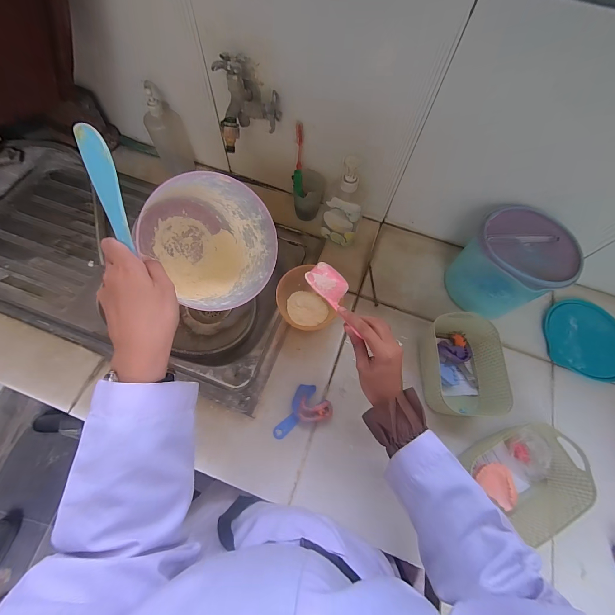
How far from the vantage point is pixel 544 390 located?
0.54m

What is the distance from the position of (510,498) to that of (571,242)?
0.42 m

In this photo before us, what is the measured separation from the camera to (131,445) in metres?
0.24

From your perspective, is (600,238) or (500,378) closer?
(500,378)

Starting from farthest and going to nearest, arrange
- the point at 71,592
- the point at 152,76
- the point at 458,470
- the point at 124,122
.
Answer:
the point at 124,122, the point at 152,76, the point at 458,470, the point at 71,592

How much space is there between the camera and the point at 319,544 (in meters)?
0.34

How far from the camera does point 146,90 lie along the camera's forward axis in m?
0.56

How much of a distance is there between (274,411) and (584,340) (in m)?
0.63

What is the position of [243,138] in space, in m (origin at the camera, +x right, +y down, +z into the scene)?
(-0.144, -0.382, 0.638)

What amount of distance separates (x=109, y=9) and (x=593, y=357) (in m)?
1.09

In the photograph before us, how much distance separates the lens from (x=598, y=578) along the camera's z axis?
1.389 feet

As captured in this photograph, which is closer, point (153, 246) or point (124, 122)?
point (153, 246)

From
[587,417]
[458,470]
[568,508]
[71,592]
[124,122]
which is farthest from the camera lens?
[124,122]

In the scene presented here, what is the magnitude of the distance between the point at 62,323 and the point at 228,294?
0.38 meters

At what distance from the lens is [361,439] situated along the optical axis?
48.0cm

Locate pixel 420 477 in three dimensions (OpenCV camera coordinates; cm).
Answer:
(13.3, 20.0, 33.2)

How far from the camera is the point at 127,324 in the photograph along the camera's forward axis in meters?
0.26

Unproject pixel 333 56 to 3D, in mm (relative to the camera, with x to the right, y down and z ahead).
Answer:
(45, -434, 488)

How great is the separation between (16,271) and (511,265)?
93.5 centimetres

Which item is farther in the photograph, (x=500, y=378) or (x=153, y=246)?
(x=500, y=378)

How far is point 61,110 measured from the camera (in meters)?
0.61

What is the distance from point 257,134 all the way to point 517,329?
0.69 metres

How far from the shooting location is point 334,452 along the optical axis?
1.558ft
